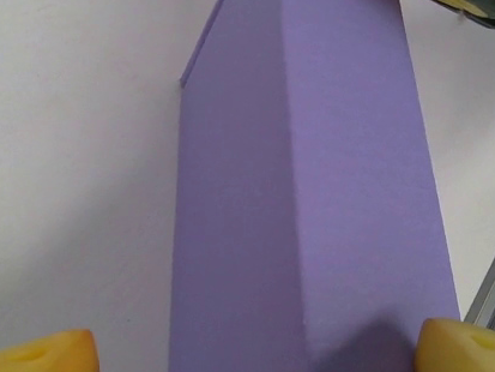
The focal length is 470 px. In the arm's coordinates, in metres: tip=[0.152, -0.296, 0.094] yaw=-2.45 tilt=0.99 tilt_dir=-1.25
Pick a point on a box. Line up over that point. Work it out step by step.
Box: pixel (303, 226)
Where the gripper would land: (121, 369)
Gap right in the picture: about 0.008 m
Gap up in the picture: about 0.026 m
Picture right, in the arm's axes = (cos(yaw), sin(yaw)) = (cos(-2.45), sin(-2.45)) = (-0.770, -0.638)
Picture up, in the arm's axes = (-sin(yaw), cos(yaw)) = (0.638, -0.770)
Move = gap right * picture right + gap up * picture up = 0.008 * (-0.770, -0.638) + 0.026 * (0.638, -0.770) = (0.010, -0.025) m
Target = tip + move = (0.152, -0.296) + (0.010, -0.025) = (0.162, -0.321) m
Length of the move = sqrt(0.010^2 + (-0.025)^2) = 0.027 m
Already lined up (within 0.02 m)? 0.027 >= 0.02, so no
